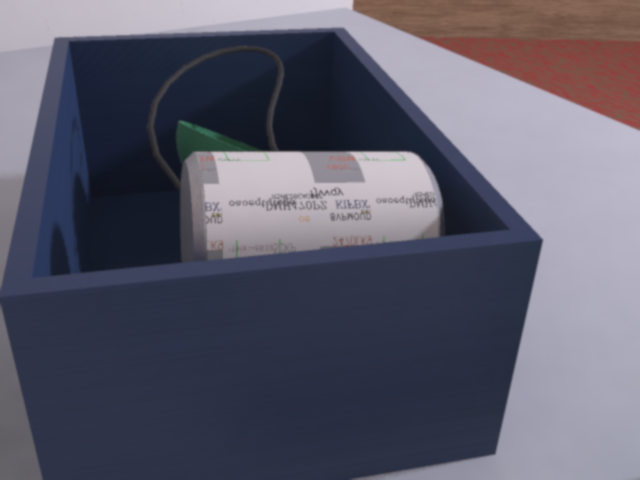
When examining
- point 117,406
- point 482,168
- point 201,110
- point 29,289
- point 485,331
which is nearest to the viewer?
point 29,289

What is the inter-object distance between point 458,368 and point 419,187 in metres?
0.080

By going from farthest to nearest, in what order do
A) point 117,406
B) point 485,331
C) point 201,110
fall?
point 201,110, point 485,331, point 117,406

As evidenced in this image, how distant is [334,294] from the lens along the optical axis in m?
0.279

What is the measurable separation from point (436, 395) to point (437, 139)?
5.02 inches

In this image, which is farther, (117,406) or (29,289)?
(117,406)

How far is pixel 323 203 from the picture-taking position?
1.018 feet

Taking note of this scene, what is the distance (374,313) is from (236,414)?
0.070 meters

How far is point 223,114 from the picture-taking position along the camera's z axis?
0.540 meters

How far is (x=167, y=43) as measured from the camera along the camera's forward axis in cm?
50.4

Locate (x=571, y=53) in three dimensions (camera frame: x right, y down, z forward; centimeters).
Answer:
(121.5, -90.1, 357.5)

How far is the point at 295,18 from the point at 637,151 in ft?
1.689

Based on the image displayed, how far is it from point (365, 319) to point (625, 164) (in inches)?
17.13

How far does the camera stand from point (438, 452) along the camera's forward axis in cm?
34.1

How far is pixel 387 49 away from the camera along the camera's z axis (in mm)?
895

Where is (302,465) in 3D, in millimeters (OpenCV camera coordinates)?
(-8, 99, 324)

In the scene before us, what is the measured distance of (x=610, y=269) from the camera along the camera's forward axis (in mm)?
494

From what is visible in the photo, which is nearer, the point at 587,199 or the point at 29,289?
the point at 29,289

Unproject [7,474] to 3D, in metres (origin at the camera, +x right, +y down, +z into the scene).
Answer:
(-0.141, 0.105, 0.333)

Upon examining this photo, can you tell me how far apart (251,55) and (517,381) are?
28.6cm

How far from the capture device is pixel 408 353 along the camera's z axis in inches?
11.98

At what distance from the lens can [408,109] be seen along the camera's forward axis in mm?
403

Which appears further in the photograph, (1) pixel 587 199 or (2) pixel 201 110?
(1) pixel 587 199
